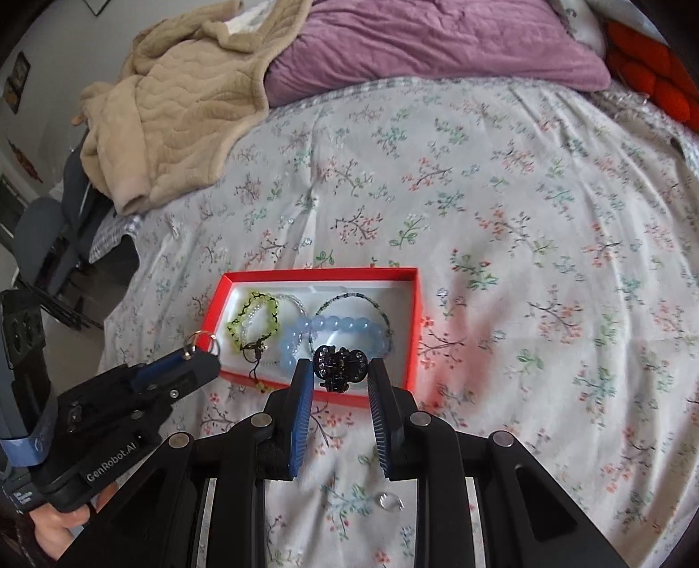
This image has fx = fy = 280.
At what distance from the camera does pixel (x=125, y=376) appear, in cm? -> 12.9
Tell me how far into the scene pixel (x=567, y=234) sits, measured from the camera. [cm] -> 20.7
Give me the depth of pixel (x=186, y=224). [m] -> 0.466
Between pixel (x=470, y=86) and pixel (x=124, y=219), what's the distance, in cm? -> 96.6
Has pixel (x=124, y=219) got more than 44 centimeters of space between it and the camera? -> Yes.
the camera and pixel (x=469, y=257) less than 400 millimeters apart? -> Yes.
